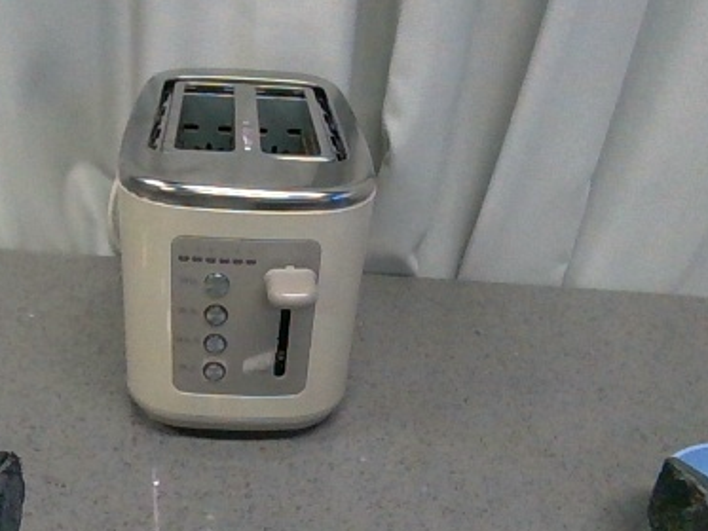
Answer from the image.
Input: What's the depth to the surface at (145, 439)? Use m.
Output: The camera is 0.489 m from the surface at (145, 439).
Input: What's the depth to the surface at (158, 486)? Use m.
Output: The camera is 0.451 m from the surface at (158, 486).
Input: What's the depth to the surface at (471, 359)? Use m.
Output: The camera is 0.630 m from the surface at (471, 359).
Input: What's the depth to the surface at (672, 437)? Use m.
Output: The camera is 0.572 m from the surface at (672, 437).
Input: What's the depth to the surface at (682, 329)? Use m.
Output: The camera is 0.720 m from the surface at (682, 329).
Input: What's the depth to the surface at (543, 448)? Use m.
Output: The camera is 0.538 m from the surface at (543, 448).
